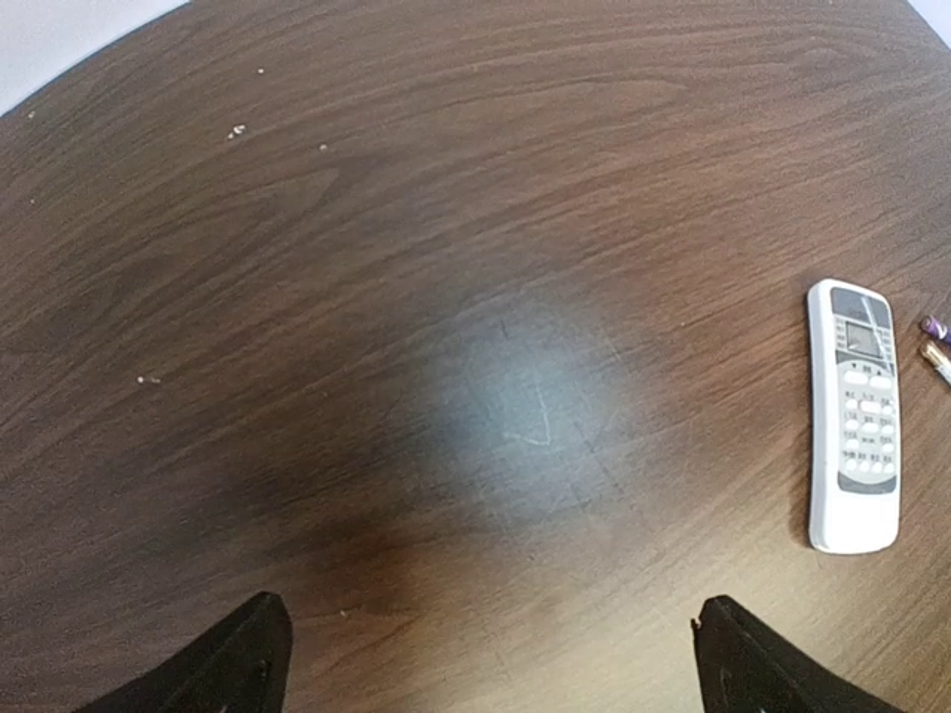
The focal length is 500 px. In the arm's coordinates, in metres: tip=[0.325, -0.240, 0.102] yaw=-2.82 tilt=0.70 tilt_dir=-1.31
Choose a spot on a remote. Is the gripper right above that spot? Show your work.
Remote: pixel (856, 437)
Going straight down, the gripper lands at: (480, 571)
Gap right in the picture ≈ 0.174 m
Gap up in the picture ≈ 0.048 m
Picture right, in the arm's axes = (cos(yaw), sin(yaw)) = (cos(-2.82), sin(-2.82)) = (-0.949, -0.316)
Picture up, in the arm's axes = (-sin(yaw), cos(yaw)) = (0.316, -0.949)
Move = gap right · picture right + gap up · picture up = 0.174 · (-0.949, -0.316) + 0.048 · (0.316, -0.949) = (-0.150, -0.101) m
New position = tip + move = (0.325, -0.240) + (-0.150, -0.101) = (0.175, -0.341) m
Distance to move = √((-0.150)² + (-0.101)²) = 0.181 m
Lined up (within 0.02 m)? 0.181 ≥ 0.02, so no
